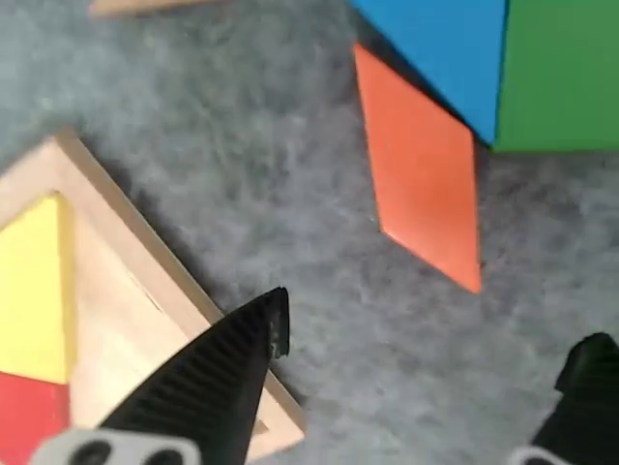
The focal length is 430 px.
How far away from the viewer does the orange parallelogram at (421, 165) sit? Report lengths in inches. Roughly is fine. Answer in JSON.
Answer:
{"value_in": 4}
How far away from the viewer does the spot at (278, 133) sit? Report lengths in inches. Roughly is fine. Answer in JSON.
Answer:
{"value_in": 5}
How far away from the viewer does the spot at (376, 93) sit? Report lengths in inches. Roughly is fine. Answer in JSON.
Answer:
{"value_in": 4}
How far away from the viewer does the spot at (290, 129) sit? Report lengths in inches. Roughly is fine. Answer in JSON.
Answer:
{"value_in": 5}
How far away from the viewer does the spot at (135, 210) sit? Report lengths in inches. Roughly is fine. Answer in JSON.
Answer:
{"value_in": 5}
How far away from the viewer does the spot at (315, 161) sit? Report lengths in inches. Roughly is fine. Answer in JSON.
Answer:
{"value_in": 5}
